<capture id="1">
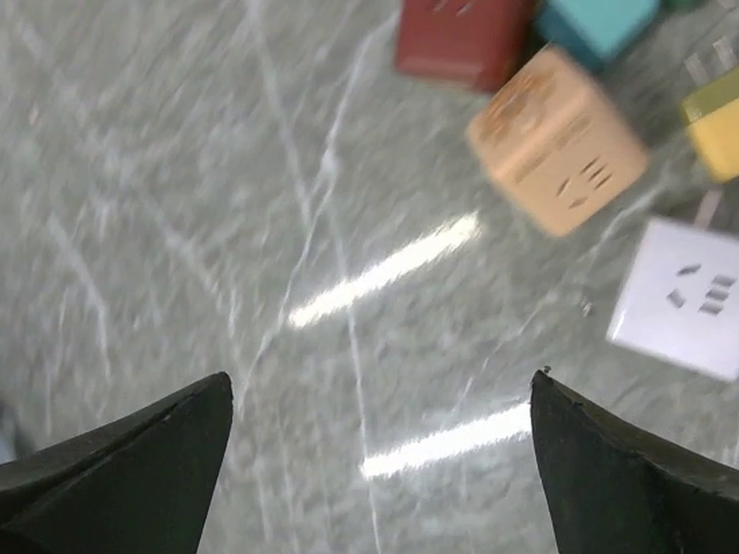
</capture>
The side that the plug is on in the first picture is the right.
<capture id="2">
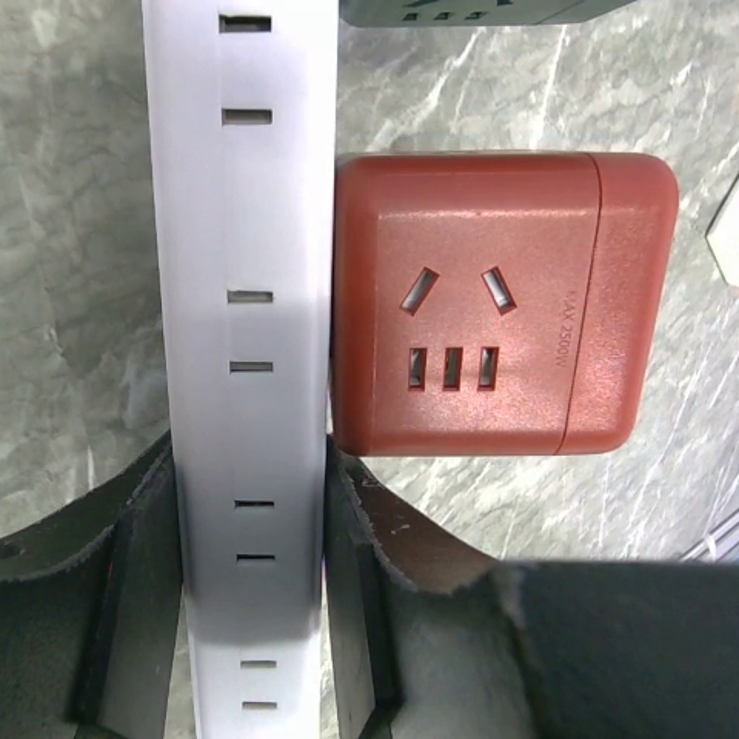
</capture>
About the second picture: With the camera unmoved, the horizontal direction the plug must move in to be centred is left.
